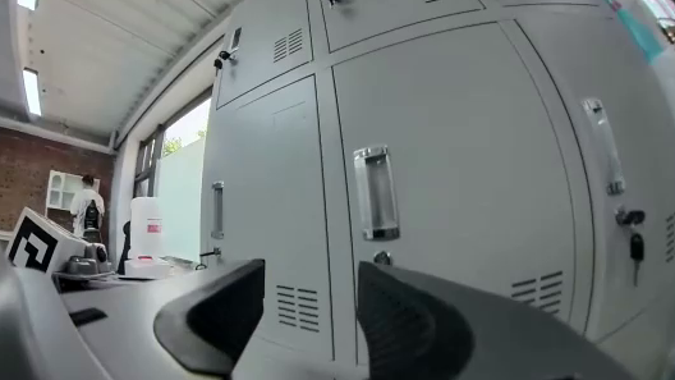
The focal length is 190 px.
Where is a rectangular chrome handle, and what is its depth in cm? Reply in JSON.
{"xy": [375, 193], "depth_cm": 21.7}
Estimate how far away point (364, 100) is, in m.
0.245
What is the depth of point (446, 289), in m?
0.051
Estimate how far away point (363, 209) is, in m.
0.220
